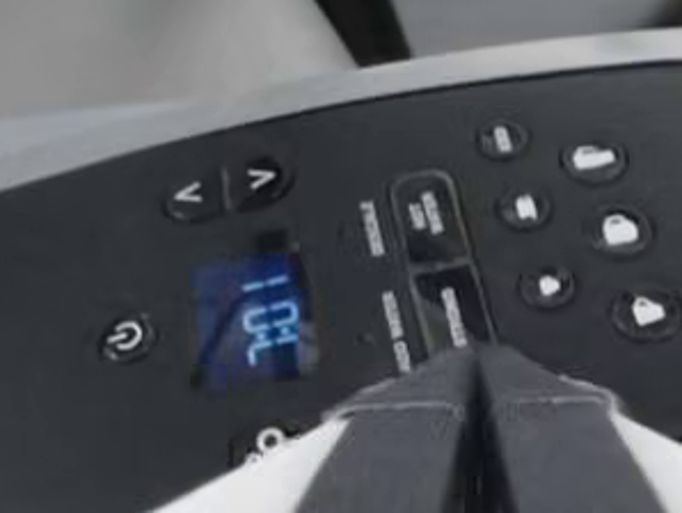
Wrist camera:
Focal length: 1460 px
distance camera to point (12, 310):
9 inches
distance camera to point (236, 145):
10 inches
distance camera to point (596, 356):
8 inches
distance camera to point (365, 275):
9 inches
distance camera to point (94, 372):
9 inches
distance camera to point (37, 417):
9 inches
